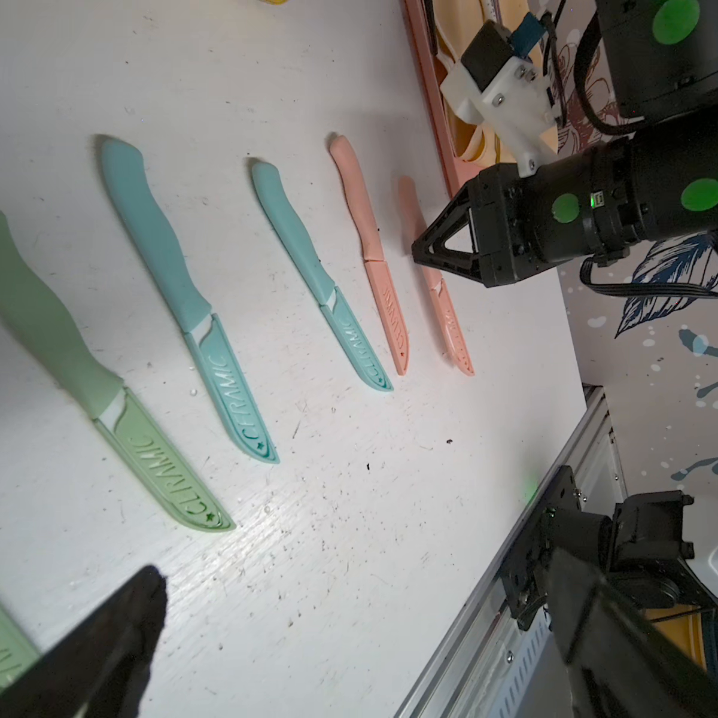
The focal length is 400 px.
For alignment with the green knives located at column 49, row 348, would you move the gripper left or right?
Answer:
Left
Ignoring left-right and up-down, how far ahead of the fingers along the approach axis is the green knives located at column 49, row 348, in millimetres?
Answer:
~87 millimetres
